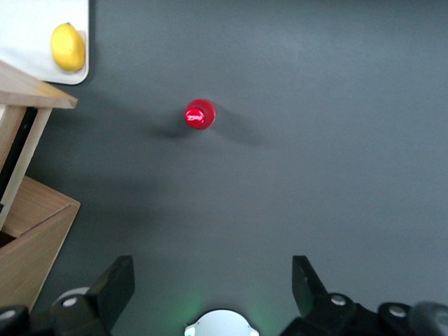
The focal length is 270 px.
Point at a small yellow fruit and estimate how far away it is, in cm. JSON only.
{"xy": [67, 42], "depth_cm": 48.6}
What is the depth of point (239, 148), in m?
0.586
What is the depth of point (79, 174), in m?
0.594
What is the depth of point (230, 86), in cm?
55.3
